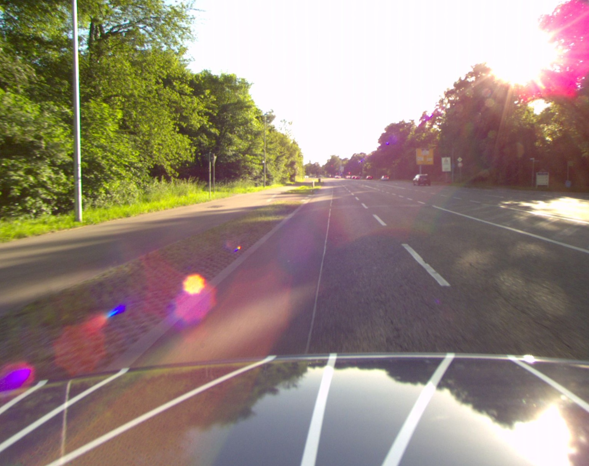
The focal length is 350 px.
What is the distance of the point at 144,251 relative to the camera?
8.53 meters

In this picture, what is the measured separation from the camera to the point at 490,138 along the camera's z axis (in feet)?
133

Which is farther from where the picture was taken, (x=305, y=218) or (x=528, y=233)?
(x=305, y=218)

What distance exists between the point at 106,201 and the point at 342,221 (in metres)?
9.19

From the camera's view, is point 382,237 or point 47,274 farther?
point 382,237

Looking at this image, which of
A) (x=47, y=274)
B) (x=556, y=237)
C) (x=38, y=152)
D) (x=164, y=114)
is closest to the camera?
(x=47, y=274)

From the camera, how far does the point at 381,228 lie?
10693 mm

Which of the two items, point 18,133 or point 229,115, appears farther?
point 229,115

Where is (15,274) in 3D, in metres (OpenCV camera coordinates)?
(-4.72, 0.64, 6.78)

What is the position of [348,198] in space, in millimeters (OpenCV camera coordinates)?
(4035, -2495, 24447)

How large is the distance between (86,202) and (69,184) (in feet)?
5.84

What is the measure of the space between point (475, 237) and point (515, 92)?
32076mm

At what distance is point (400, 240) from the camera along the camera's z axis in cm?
877

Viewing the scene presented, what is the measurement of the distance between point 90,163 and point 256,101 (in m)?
29.0

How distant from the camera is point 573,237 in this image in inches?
325

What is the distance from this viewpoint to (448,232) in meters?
9.57

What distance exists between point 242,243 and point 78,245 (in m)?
3.96

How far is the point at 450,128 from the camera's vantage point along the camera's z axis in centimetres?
4964

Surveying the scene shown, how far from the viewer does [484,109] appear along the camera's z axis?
47602mm

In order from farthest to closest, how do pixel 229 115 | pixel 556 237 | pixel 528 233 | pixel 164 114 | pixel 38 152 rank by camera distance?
pixel 229 115
pixel 164 114
pixel 38 152
pixel 528 233
pixel 556 237

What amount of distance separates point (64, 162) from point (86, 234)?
272 cm

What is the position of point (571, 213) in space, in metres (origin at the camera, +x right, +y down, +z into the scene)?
(11.29, -0.74, 12.91)

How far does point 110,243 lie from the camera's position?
9478 mm
